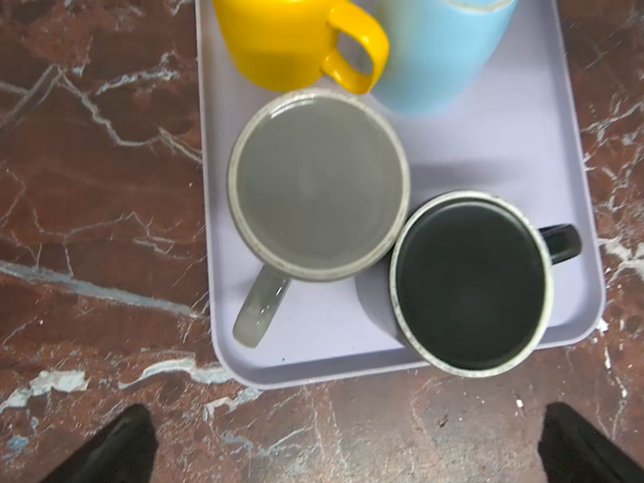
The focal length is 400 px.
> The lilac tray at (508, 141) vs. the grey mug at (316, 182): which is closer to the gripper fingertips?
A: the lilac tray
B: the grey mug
B: the grey mug
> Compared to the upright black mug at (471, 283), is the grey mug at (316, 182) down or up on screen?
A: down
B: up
B: up
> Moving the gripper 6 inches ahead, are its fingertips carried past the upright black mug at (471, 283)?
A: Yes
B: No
A: Yes
